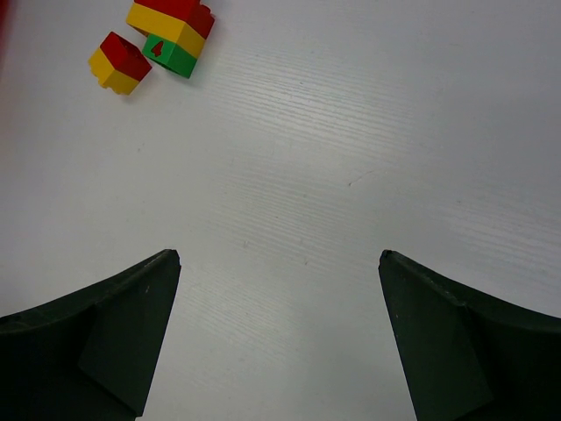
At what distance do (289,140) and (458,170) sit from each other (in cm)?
12.4

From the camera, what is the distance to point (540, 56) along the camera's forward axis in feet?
0.717

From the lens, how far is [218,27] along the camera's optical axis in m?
0.304

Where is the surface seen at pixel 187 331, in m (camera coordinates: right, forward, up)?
(-0.079, 0.302, -0.108)

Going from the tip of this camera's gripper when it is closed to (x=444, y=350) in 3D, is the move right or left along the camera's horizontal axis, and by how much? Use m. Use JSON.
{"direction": "right", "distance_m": 0.044}

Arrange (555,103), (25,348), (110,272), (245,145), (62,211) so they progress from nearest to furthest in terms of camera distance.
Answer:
(25,348) < (555,103) < (245,145) < (110,272) < (62,211)

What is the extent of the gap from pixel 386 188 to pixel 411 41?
0.351 ft

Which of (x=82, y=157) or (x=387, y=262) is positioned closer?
(x=387, y=262)

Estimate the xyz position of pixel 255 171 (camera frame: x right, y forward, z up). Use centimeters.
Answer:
(-1.8, 28.6, 3.1)

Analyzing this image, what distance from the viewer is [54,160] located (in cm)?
37.1

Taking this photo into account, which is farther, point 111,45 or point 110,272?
point 110,272

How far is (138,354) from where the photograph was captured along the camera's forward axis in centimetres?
10.8

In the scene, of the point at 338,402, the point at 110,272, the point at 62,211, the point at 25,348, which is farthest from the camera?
the point at 62,211

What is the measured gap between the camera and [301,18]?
0.277m

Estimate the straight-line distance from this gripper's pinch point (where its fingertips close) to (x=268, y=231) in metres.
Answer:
0.130

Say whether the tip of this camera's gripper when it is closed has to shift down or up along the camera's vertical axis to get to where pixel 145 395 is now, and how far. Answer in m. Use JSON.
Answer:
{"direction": "down", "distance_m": 0.041}

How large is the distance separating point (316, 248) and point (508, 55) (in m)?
0.184

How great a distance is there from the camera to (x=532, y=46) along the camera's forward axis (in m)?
0.220

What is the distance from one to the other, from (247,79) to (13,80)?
1.007 ft

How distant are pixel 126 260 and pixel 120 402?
0.833ft

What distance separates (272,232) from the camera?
278mm

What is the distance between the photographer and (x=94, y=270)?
1.130ft

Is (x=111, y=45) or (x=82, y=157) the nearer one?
(x=111, y=45)

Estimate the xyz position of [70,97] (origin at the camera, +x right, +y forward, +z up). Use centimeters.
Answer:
(-22.2, 36.6, 11.9)

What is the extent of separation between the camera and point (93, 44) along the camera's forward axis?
357 millimetres

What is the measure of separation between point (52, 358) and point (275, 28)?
0.284 m

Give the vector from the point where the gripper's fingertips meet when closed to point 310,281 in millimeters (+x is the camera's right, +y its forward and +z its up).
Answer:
(25, 116, -34)
